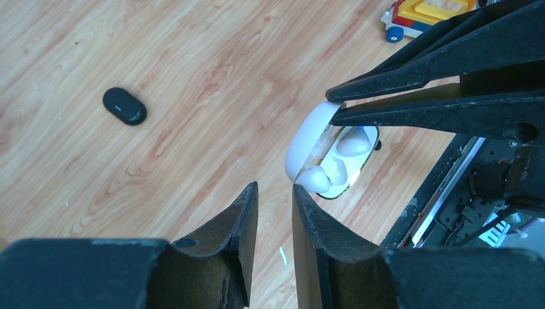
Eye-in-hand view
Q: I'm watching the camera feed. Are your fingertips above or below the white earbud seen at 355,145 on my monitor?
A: Below
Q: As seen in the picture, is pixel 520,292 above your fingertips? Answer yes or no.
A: No
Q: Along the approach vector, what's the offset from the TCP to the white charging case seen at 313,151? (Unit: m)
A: 0.015 m
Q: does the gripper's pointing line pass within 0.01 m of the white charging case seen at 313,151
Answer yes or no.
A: No
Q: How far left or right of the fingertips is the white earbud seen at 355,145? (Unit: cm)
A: Right 4.4 cm
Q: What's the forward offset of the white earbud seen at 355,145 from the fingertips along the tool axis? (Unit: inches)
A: 0.8 in
